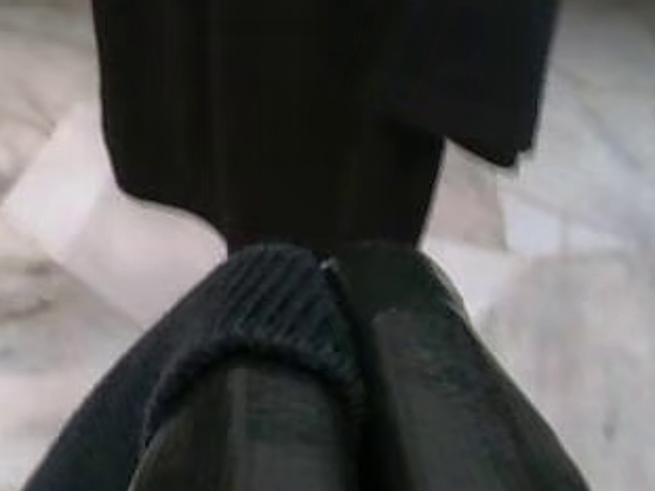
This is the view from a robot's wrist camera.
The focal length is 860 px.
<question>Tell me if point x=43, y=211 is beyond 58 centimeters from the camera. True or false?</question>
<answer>true</answer>
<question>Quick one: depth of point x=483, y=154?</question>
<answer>Looks like 46.1 centimeters.</answer>
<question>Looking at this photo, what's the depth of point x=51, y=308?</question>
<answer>Somewhere near 89.4 centimeters.</answer>
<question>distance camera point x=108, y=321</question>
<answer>The camera is 89.2 centimeters from point x=108, y=321.</answer>
